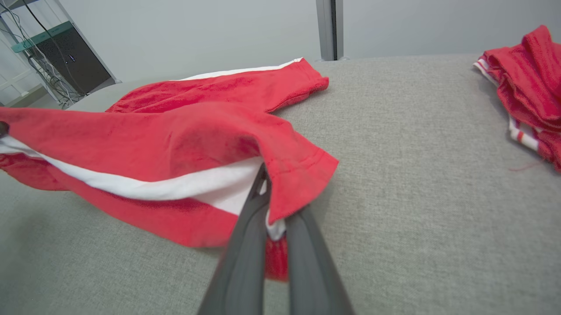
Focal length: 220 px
front-most of point (387,225), the dark cabinet @ (75,61) ... Point (387,225).
point (339,213) to point (271,295) depth separation ... 28 millimetres.
range point (339,213) to the dark cabinet @ (75,61) ... 2074 millimetres.
